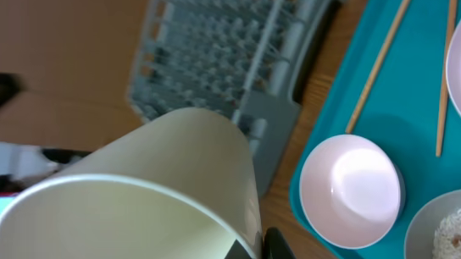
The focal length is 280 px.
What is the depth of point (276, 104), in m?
0.388
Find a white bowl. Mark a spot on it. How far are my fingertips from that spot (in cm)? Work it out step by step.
Where the fingertips would meet: pixel (259, 241), depth ≈ 9.5 cm
White bowl: pixel (352, 186), depth ≈ 31.7 cm
Ahead = object depth - fingertip depth = 31.7 - 9.5 = 22.2 cm
Right of the fingertips ≈ 10.6 cm
Down from the fingertips ≈ 1.9 cm
Straight-line distance = √(ahead² + right² + down²) = √(22.2² + 10.6² + 1.9²) = 24.7 cm
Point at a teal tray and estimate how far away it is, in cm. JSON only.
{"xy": [397, 123], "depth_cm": 30.7}
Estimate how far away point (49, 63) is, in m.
0.671
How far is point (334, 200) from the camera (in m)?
0.329
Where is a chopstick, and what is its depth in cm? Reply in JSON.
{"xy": [387, 43], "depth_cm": 32.2}
